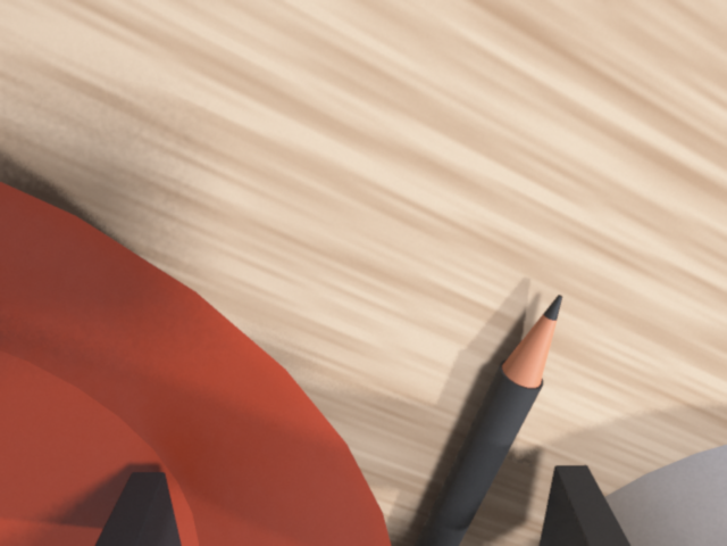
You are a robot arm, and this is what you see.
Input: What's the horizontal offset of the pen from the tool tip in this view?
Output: right by 2 centimetres
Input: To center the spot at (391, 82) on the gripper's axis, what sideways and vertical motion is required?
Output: right by 0 centimetres, up by 7 centimetres
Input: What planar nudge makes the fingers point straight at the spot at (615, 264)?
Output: right by 4 centimetres, up by 5 centimetres
